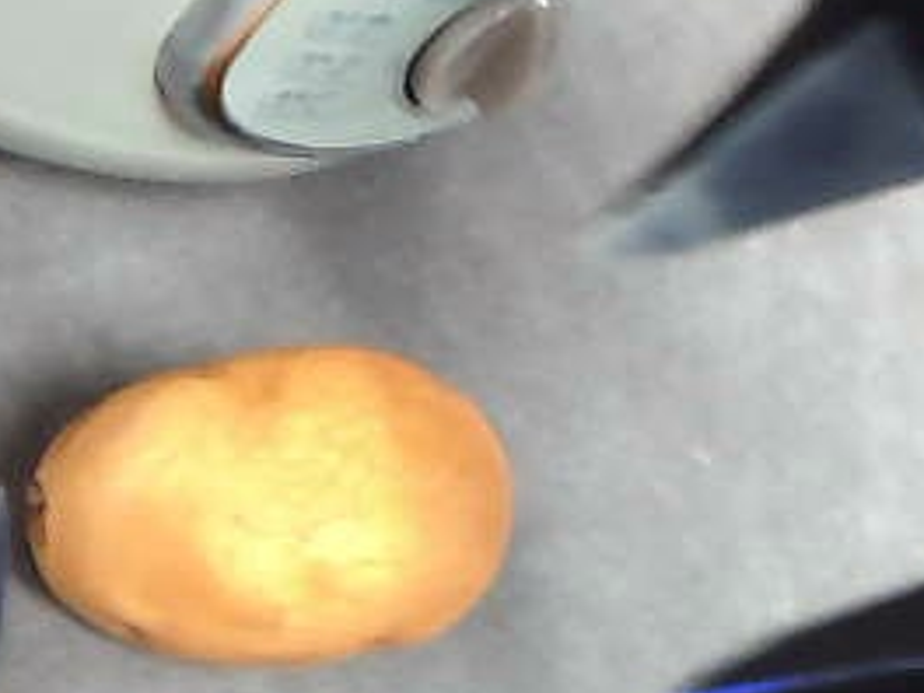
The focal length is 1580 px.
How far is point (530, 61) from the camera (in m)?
0.33
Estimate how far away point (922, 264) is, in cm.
54.1
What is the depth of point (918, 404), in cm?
50.0
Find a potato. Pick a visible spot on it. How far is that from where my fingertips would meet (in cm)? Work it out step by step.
Where the fingertips would meet: pixel (539, 529), depth ≈ 13.3 cm
Potato: pixel (274, 502), depth ≈ 28.7 cm
Forward = object depth − fingertip depth = 28.7 − 13.3 = 15.4 cm
Right of the fingertips ≈ -4.8 cm
Down from the fingertips ≈ 2.6 cm
Total distance = √(forward² + right² + down²) = √(15.4² + (-4.8)² + 2.6²) = 16.3 cm
